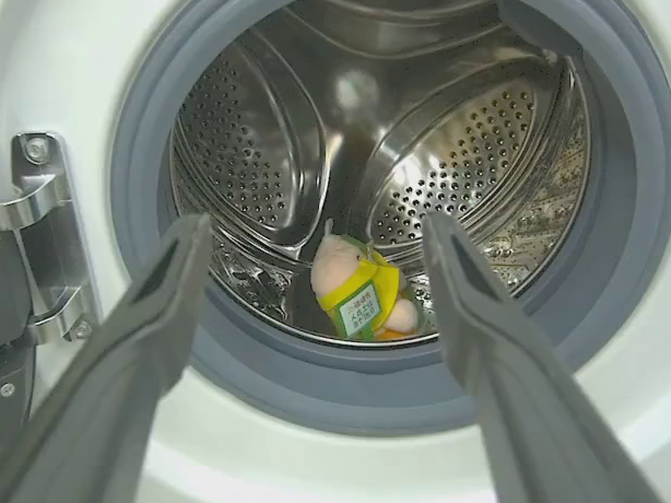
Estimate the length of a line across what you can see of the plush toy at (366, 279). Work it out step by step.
Physical span ≈ 7.9 cm
Opposite edges: (319, 303), (392, 266)
Span in the image = sqrt((392 - 319)^2 + (303 - 266)^2) = 82 px
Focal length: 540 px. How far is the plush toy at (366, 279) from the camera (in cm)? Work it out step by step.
Depth = focal length * physical span / span in the image = 540 * 7.9 / 82 = 52.0 cm
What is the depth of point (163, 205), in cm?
33.9
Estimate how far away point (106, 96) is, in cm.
29.9
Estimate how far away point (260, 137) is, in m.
0.695
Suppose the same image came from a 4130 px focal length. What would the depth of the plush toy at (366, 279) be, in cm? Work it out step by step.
Depth = focal length * physical span / span in the image = 4130 * 7.9 / 82 = 397.9 cm
